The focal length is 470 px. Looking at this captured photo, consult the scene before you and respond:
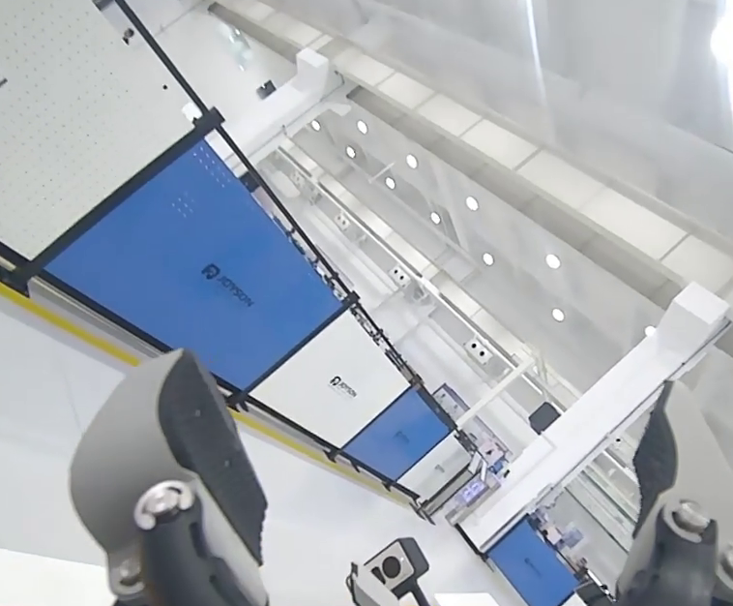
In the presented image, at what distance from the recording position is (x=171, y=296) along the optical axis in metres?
2.599

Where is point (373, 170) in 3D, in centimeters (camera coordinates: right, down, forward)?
(20.6, -320.4, 1180.6)

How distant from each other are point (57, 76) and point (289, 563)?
229.1cm

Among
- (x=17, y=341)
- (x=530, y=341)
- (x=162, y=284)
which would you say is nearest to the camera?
(x=17, y=341)

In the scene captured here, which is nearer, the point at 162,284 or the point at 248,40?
the point at 162,284

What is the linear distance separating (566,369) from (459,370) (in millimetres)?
2226

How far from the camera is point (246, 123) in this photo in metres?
10.909

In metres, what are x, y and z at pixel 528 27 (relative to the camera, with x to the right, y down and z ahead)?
(2.919, -5.014, 8.568)

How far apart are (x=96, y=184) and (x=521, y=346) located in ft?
28.807

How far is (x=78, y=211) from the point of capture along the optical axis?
217.1 centimetres

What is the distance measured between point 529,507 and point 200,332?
6.179 meters

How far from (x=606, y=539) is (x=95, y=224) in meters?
9.544

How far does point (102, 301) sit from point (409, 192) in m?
9.570

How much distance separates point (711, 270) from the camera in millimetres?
6597

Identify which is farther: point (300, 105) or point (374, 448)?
point (300, 105)

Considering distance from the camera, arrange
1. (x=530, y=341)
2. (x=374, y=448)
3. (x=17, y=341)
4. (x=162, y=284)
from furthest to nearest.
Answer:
(x=530, y=341)
(x=374, y=448)
(x=162, y=284)
(x=17, y=341)

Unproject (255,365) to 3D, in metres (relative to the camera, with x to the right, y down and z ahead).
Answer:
(-0.730, 0.416, 3.164)

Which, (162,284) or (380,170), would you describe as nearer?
(162,284)

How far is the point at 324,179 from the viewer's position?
38.045ft

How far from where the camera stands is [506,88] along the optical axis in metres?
9.493

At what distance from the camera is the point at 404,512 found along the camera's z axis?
16.757ft

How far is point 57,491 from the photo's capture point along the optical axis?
1.485m

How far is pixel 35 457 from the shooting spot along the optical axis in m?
1.523
